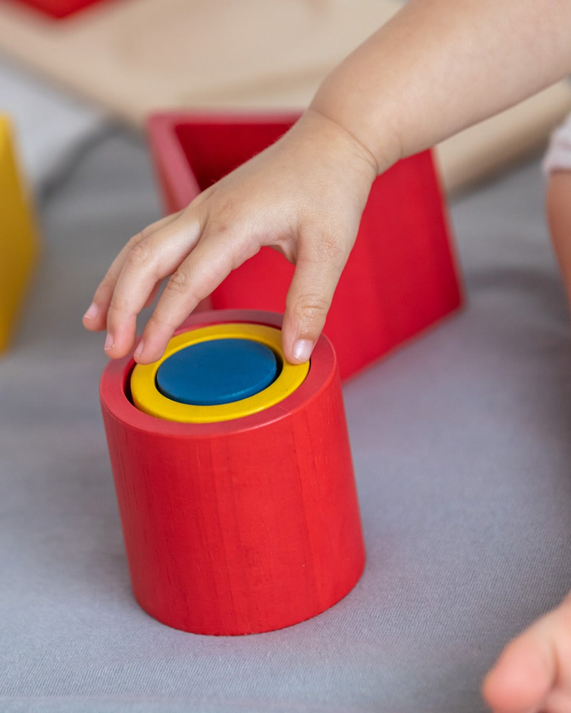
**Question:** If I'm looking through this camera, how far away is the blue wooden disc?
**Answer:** 39.3 cm

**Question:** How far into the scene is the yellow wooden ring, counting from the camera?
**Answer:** 37.7 cm

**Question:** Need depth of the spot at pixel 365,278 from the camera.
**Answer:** 50.7 cm

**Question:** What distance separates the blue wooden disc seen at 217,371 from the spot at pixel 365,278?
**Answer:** 12.9 cm

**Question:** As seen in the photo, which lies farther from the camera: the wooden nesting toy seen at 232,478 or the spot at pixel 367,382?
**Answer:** the spot at pixel 367,382

